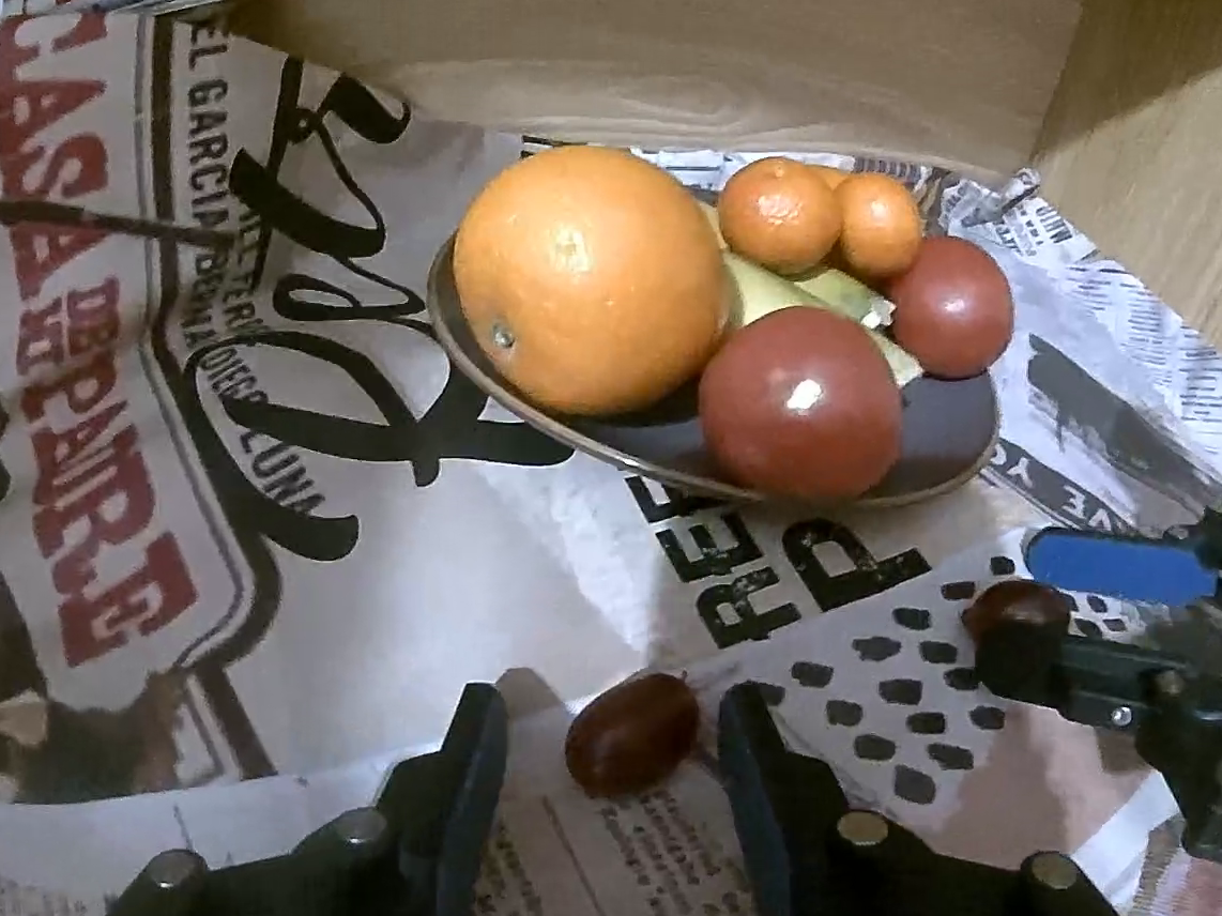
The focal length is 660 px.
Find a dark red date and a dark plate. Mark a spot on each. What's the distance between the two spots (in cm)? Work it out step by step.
Dark red date: at (631, 735), depth ≈ 11.5 cm
Dark plate: at (947, 446), depth ≈ 17.9 cm
Gap in the image plane ≈ 11.6 cm
Depth gap = 17.9 - 11.5 = 6.4 cm
Distance = √(gap in the image plane² + depth gap²) = √(11.6² + 6.4²) = 13.2 cm
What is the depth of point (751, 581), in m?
0.157
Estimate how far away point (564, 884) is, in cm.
10.4
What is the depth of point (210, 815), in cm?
9.9
